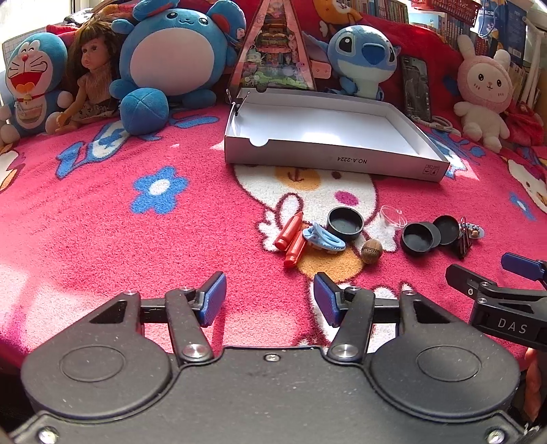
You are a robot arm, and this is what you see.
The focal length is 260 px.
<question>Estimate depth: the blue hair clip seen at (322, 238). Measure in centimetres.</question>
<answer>19.8 centimetres.</answer>
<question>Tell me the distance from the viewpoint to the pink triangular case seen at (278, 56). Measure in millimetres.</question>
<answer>409 millimetres.</answer>
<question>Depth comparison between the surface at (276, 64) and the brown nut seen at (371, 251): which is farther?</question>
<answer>The surface at (276, 64).</answer>
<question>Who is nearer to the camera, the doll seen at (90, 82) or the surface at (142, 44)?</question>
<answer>The surface at (142, 44).</answer>
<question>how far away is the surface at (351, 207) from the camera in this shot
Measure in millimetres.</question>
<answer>250 millimetres.</answer>
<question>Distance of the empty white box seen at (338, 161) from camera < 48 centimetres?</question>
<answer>Yes.</answer>
